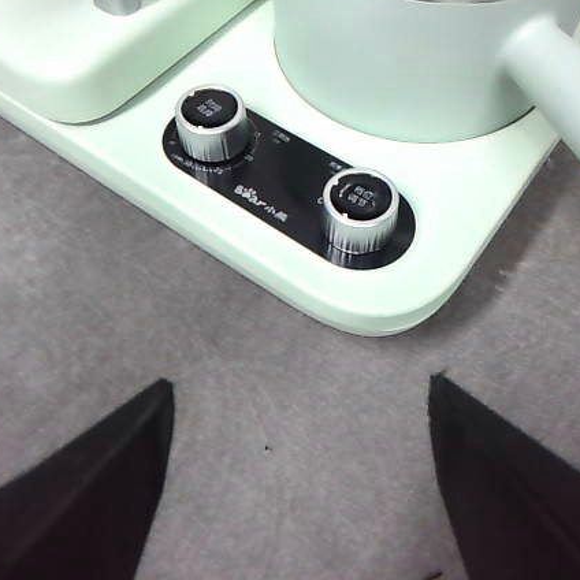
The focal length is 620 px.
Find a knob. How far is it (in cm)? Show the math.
Pixel: (209, 114)
Edges: (203, 86), (221, 160)
Size in the image = sqrt((221 - 203)**2 + (160 - 86)**2) = 76 px
Actual size ~ 3.7 cm
Depth = focal length * actual size / size in the image = 620 * 3.7 / 76 = 30.2 cm
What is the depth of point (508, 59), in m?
0.263
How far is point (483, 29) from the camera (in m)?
0.248
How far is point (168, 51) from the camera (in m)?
0.320
